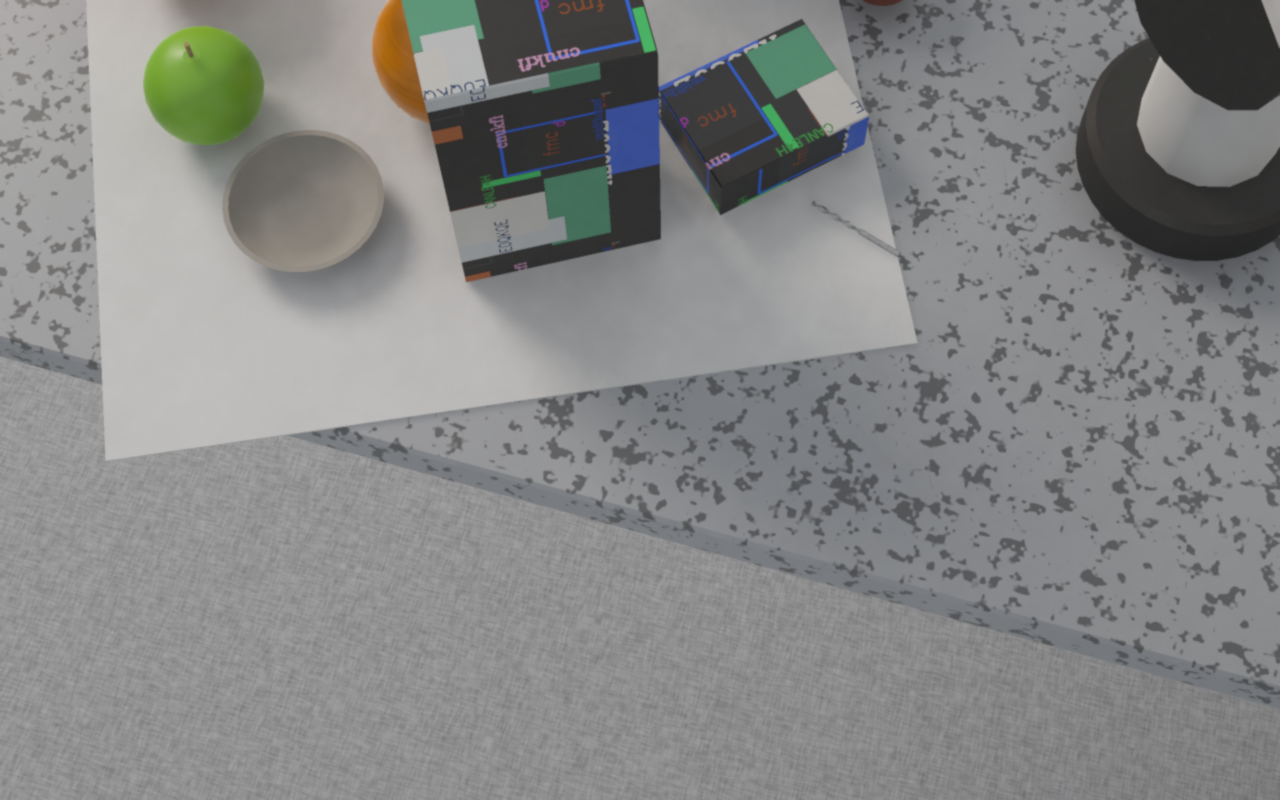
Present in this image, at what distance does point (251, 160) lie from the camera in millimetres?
969

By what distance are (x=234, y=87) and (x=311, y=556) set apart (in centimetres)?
90.5

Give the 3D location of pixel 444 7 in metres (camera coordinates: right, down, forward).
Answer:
(-0.084, -0.169, 0.817)

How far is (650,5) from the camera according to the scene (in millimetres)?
1020

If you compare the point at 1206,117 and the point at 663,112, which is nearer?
the point at 1206,117

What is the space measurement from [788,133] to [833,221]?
0.168 ft

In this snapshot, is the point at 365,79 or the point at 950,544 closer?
the point at 950,544

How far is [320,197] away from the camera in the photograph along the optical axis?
97.3 cm

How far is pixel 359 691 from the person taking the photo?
5.721 ft

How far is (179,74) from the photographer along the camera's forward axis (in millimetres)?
944

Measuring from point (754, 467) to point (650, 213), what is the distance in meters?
0.136

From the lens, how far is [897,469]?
3.000ft

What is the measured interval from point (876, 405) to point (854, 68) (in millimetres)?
194

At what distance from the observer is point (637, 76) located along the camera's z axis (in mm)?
821

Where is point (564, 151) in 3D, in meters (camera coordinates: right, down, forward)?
(-0.034, -0.113, 0.863)

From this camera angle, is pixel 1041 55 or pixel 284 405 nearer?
pixel 284 405

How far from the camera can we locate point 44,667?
1.758 meters
